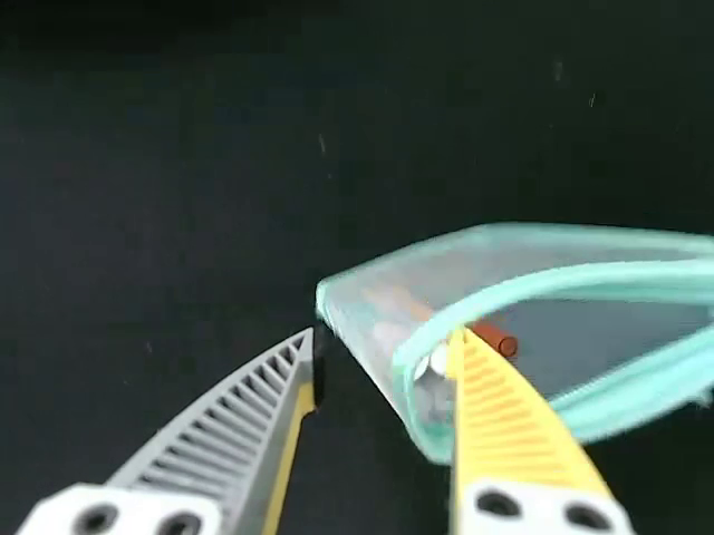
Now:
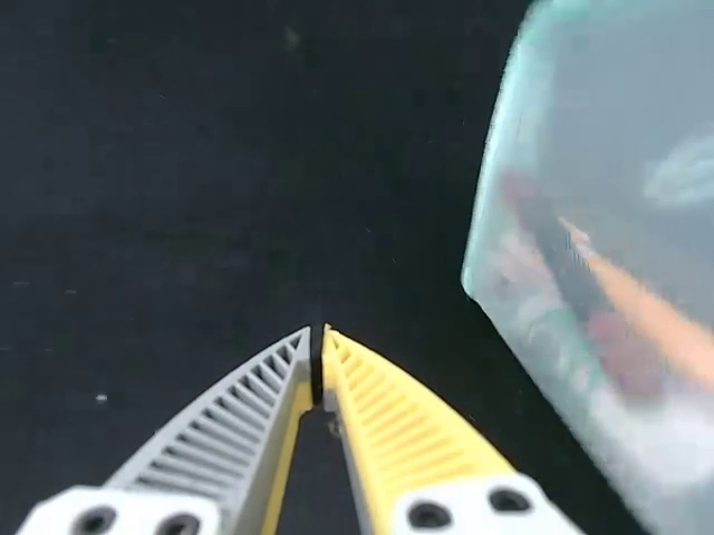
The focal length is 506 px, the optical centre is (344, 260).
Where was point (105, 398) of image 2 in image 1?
hidden
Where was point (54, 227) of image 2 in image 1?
[153, 321]
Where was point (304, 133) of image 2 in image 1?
[335, 243]
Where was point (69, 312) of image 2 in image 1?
[166, 384]
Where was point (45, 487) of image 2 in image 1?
hidden
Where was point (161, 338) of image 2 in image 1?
hidden
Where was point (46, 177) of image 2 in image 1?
[147, 283]
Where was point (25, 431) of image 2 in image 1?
hidden
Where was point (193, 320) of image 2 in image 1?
hidden
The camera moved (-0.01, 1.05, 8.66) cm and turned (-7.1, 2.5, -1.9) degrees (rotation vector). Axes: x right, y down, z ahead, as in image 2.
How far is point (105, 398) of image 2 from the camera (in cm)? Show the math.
In image 1: hidden, so can't triangulate
Estimated depth ≈ 23.8 cm
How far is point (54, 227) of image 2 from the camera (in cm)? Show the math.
In image 1: (153, 321)
Lens distortion: small
Without the rotation = (153, 321) rotated by (7.1, -2.5, 1.9) degrees = (128, 252)
Shift in x = 128 − 54 = 74 px
Pixels from centre = 128 − 344 = -216 px
Depth = (focal length × move right − pixels from centre × move ahead) ÷ shift = (506 × (-0.01) − (-216) × 8.66) ÷ 74 = (-5.06 − (-1870.56)) ÷ 74 = 1865.5 ÷ 74 = 25.2 cm
